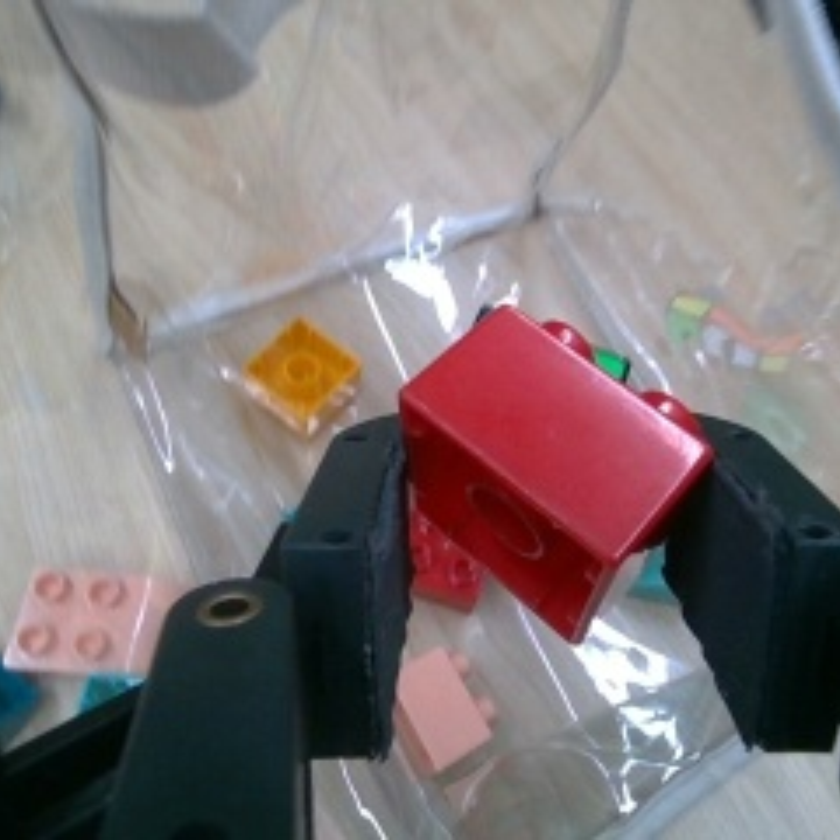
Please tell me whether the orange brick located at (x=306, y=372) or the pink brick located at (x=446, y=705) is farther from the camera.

The orange brick.

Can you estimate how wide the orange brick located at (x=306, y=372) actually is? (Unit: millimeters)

35 mm.

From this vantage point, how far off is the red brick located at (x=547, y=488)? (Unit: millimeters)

85 mm.

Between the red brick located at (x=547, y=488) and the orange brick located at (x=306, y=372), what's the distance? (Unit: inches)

8.3 in.

